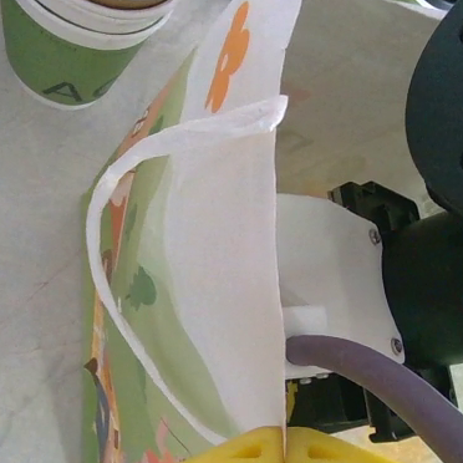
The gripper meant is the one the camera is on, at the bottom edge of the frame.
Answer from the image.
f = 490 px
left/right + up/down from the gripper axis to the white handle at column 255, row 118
0.006 m to the left; 0.057 m up

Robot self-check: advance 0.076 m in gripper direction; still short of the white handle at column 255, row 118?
no

